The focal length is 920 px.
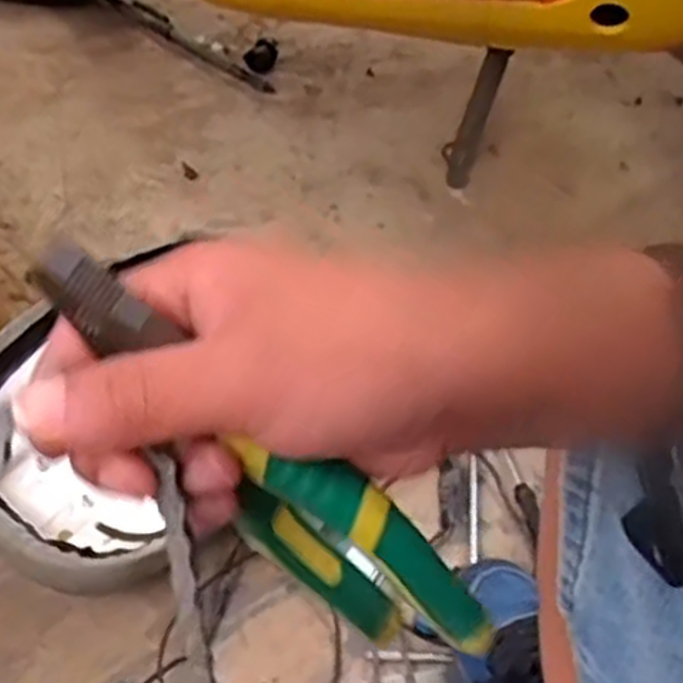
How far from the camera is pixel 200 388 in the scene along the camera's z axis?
9.63 inches

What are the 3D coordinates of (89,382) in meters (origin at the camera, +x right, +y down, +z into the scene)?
(-0.065, 0.011, 0.243)

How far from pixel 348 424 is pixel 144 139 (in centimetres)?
106.2

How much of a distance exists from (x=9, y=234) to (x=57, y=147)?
158mm

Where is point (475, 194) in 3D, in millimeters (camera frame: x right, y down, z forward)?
(192, -210, 1310)

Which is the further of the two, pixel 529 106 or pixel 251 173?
pixel 529 106

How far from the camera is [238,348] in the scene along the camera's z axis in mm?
252

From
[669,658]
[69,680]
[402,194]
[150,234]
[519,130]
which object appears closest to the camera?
[669,658]

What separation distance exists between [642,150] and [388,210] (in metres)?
0.489

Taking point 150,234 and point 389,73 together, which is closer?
point 150,234

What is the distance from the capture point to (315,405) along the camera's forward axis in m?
0.248

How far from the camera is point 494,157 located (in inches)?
53.25

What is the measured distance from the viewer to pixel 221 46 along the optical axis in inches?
53.77

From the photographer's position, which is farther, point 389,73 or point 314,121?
point 389,73

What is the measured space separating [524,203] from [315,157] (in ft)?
1.052

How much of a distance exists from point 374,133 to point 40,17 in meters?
0.542

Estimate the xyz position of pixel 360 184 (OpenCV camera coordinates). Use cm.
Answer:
(2.6, -21.1, 124.4)

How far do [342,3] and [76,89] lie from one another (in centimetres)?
40.2

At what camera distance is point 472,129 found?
131.2 centimetres

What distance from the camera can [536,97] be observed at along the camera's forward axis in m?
1.434

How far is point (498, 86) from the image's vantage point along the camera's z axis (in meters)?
1.348

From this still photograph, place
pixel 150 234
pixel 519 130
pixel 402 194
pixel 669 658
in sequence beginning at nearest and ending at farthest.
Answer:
1. pixel 669 658
2. pixel 150 234
3. pixel 402 194
4. pixel 519 130

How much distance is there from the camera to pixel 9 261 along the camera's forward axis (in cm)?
109.2
